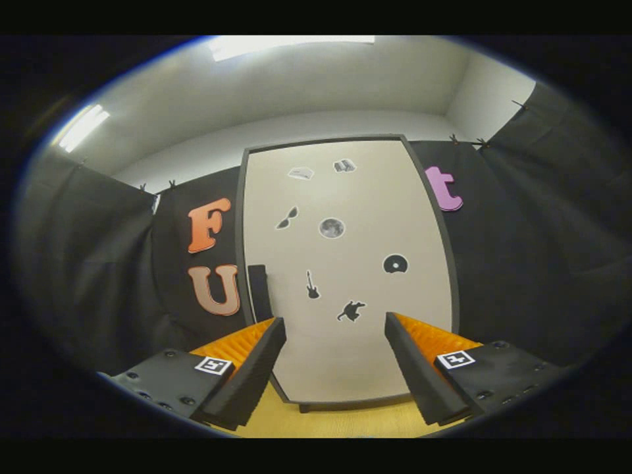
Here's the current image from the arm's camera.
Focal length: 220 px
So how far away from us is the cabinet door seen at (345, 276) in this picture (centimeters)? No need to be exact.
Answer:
33 centimeters
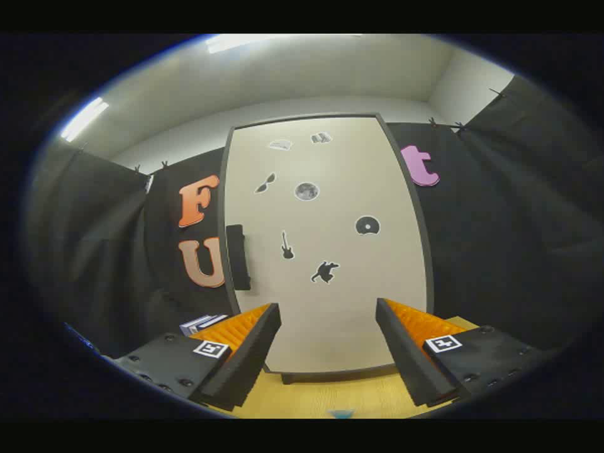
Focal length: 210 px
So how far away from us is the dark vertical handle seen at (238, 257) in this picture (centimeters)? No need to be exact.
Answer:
33 centimeters
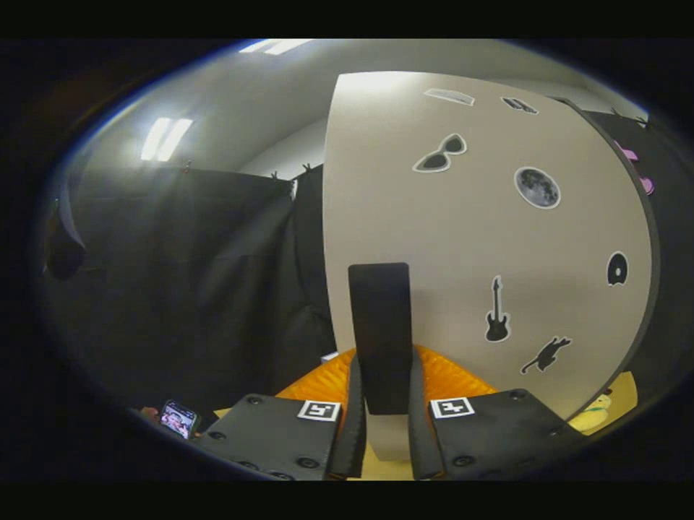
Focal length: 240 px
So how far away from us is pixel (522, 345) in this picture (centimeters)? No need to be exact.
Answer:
13 centimeters
